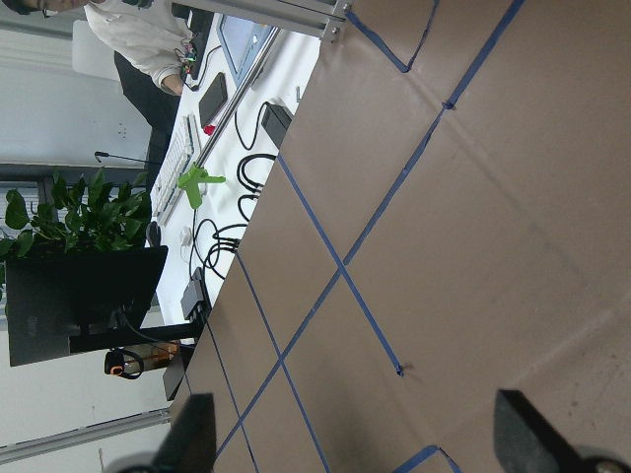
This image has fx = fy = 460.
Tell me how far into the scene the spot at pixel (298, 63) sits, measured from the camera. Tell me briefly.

The spot at pixel (298, 63) sits about 815 mm away.

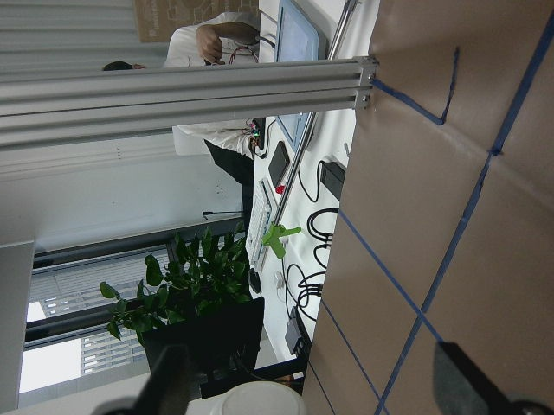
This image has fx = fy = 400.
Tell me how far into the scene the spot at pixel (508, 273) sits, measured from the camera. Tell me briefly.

The spot at pixel (508, 273) sits about 396 mm away.

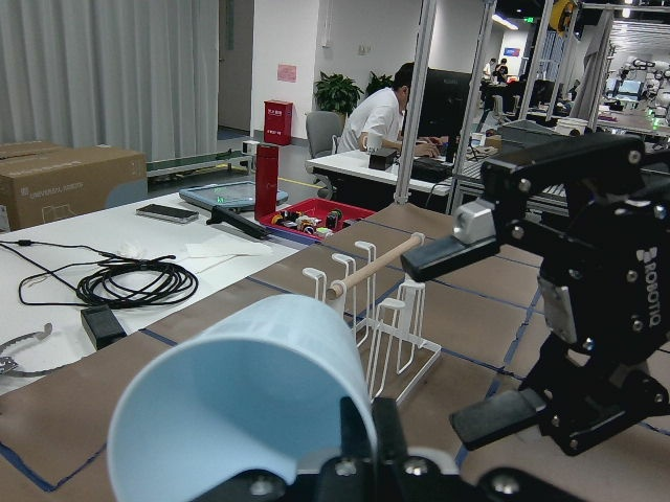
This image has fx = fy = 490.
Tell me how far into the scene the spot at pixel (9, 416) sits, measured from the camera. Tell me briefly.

The spot at pixel (9, 416) sits about 531 mm away.

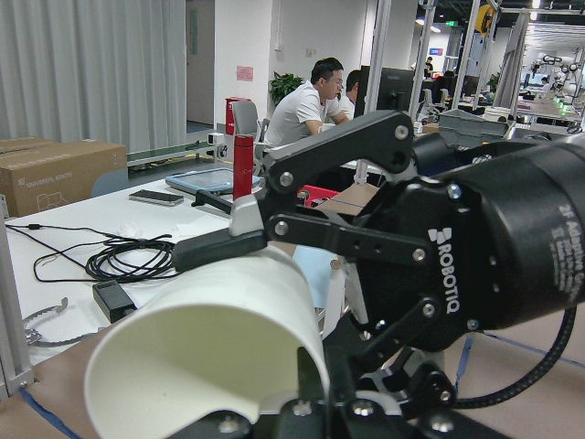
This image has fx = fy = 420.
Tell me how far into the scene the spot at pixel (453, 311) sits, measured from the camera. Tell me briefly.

The spot at pixel (453, 311) sits about 186 mm away.

